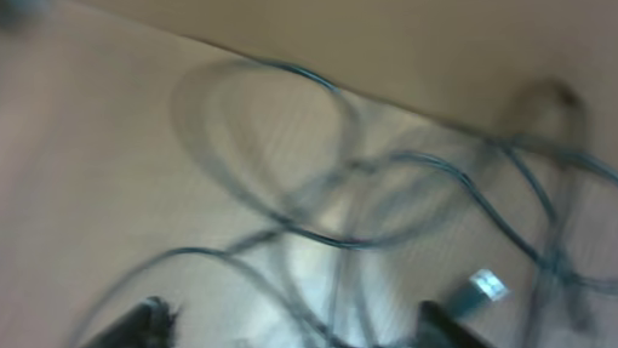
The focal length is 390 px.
> The spot at pixel x=155, y=52 to the spot at pixel x=360, y=84, how far in millimeters? Roughly is fine.
194
> Can you measure the spot at pixel x=605, y=331 to the spot at pixel x=138, y=272 in millimeters? Roughly is fine.
324
> how far away is the spot at pixel x=33, y=277 from the spot at pixel x=564, y=340
Report lengths in millimeters. Roughly is fine.
404
> How far is the spot at pixel x=33, y=277 from me, looking through this camera in millimeters? Roughly is fine.
330
> In terms of depth, which comes first from the camera: the spot at pixel x=360, y=84 or the spot at pixel x=110, y=177?
spot at pixel x=360, y=84
> How far back from the lens is the spot at pixel x=155, y=52 in millimeters? Roughly is fine.
354
